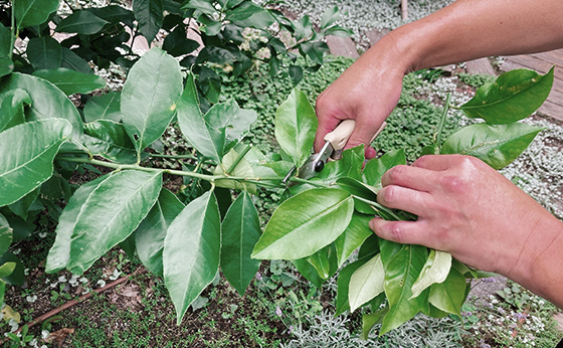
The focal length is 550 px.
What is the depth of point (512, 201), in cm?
56.8
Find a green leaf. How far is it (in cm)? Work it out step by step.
Position in the image: (192, 251)
Endpoints: (177, 322), (205, 192)
Apparent span = √((205 - 177)² + (322 - 192)²) = 133 px
Physical span ≈ 12.0 cm
Distance from the camera = focal length · physical span / apparent span = 550 · 12.0 / 133 = 49.6 cm
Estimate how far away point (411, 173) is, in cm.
55.4
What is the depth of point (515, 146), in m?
0.579
